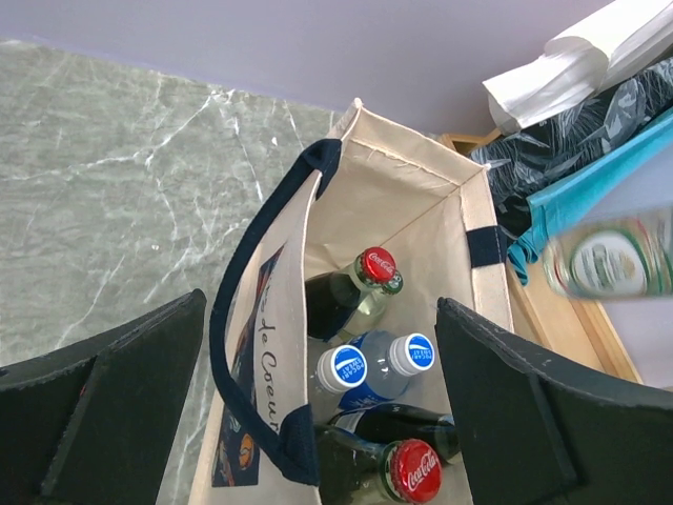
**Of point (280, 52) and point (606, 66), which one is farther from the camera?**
point (280, 52)

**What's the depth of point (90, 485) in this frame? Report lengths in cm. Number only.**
8.3

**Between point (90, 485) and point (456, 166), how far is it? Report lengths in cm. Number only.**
35.8

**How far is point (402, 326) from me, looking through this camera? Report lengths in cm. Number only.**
40.9

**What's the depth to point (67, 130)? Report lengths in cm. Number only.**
47.1

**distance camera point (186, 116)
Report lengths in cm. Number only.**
56.3

